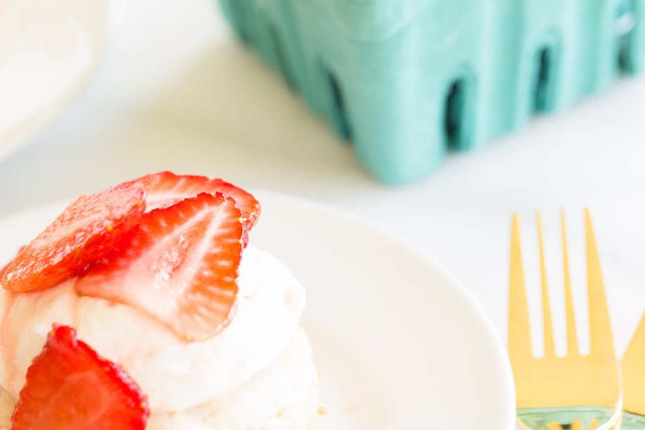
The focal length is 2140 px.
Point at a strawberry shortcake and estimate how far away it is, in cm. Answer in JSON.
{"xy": [150, 376], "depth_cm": 44.7}
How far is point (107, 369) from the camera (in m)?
0.440
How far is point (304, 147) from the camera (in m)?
0.603
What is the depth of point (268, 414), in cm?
46.4
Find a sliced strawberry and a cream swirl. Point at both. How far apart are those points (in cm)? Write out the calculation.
Sliced strawberry: pixel (179, 266), depth: about 45.6 cm
Cream swirl: pixel (150, 338), depth: about 44.8 cm
Offset in the image plane: about 1.6 cm
Depth offset = 45.6 - 44.8 = 0.8 cm
Straight-line distance = sqrt(offset in the image plane^2 + depth offset^2) = sqrt(1.6^2 + 0.8^2) = 1.8 cm
